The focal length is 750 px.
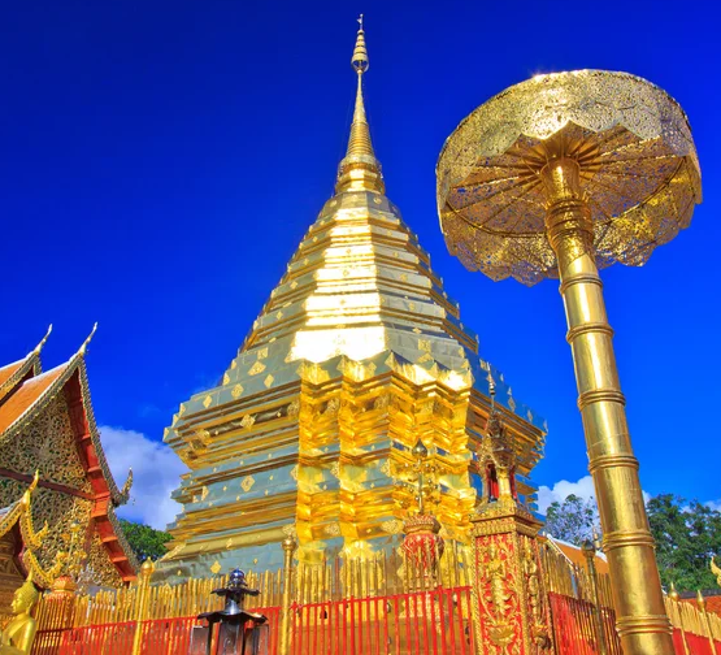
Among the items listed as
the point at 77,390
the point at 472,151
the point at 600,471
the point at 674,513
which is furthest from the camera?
the point at 674,513

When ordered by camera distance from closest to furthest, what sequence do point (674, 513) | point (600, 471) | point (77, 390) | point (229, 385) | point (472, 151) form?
point (600, 471)
point (472, 151)
point (229, 385)
point (77, 390)
point (674, 513)

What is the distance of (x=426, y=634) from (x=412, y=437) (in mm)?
5332

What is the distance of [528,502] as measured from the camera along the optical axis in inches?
443

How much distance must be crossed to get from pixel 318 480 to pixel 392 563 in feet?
14.4

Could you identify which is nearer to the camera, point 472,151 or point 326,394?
point 472,151

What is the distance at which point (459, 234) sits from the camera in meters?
7.48

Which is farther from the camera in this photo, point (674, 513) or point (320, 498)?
point (674, 513)

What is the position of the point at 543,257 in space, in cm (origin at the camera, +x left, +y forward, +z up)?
(-182, 752, 69)

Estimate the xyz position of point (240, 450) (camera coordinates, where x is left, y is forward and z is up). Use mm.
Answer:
(1708, 10779, -1754)

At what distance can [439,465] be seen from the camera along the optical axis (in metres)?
9.93

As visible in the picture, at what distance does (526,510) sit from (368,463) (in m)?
5.17

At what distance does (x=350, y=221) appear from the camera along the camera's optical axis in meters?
14.1

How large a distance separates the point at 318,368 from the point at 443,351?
6.09 ft

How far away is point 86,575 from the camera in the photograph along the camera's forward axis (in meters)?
12.7

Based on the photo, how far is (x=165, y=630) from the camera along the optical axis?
6490mm

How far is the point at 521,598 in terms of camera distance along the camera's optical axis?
4.35 m

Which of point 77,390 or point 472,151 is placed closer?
point 472,151

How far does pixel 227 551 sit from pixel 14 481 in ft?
15.8

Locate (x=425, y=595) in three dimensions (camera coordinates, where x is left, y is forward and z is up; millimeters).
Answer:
(-437, 5093, -1807)

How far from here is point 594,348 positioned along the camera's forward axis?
5186mm

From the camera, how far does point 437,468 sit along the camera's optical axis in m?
9.80

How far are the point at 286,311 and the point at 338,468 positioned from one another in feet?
11.7
